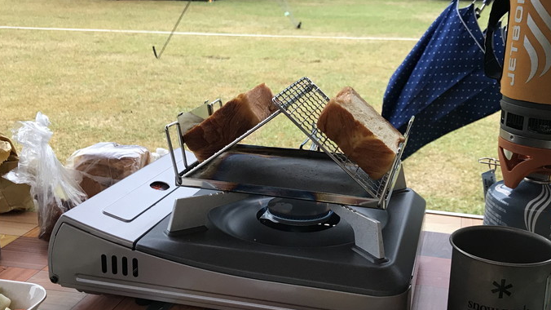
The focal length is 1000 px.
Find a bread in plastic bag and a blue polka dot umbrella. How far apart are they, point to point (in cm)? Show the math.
Bread in plastic bag: pixel (46, 174), depth ≈ 100.0 cm
Blue polka dot umbrella: pixel (443, 79), depth ≈ 105.8 cm
Difference across the image ≈ 42.0 cm
Depth difference = 105.8 − 100.0 = 5.8 cm
Total distance = √(difference across the image² + depth difference²) = √(42.0² + 5.8²) = 42.4 cm
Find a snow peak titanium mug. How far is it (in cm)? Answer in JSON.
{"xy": [509, 289], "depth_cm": 71.9}
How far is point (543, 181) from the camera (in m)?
0.886
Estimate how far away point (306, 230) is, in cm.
83.9
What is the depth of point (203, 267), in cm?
79.4
